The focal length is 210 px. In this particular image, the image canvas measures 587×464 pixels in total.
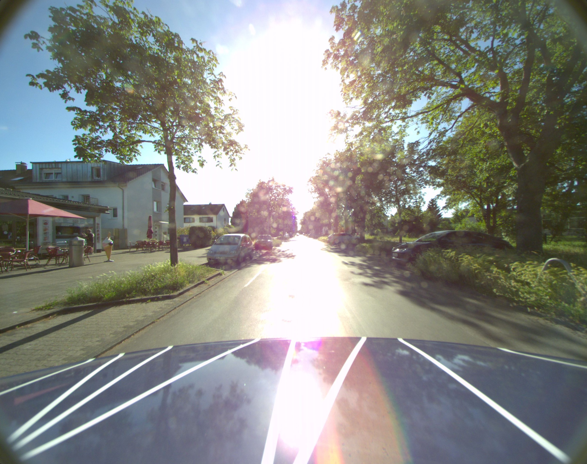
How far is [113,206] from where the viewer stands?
20240mm

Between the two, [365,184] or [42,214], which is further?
[365,184]

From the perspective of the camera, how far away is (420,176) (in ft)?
50.9

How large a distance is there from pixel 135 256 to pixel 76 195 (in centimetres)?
1347

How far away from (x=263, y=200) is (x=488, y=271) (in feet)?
77.1

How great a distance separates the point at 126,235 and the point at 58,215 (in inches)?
461

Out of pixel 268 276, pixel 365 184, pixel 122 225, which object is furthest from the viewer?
pixel 122 225

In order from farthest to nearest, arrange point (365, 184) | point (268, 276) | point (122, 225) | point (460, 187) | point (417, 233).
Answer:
1. point (417, 233)
2. point (122, 225)
3. point (460, 187)
4. point (365, 184)
5. point (268, 276)

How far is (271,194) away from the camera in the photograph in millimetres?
31417

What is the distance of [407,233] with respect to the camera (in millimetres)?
30990

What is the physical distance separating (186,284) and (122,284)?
1.57 meters

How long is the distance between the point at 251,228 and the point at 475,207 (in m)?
37.5

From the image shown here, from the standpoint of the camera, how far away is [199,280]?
22.9ft

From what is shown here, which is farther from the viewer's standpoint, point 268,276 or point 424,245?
point 424,245

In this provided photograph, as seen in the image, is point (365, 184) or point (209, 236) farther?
point (209, 236)

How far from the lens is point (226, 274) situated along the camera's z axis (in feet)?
28.9

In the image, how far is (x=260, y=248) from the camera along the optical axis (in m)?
21.8

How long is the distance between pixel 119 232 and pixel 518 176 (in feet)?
88.6

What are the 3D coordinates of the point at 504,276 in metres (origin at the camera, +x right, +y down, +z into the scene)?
(5.11, 1.02, 5.03)

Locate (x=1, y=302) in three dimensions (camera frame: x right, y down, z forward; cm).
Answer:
(-700, 163, 493)

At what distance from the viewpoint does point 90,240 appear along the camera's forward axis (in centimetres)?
1386

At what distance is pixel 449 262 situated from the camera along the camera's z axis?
19.9 feet

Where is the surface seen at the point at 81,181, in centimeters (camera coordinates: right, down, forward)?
(-2124, -530, 2056)
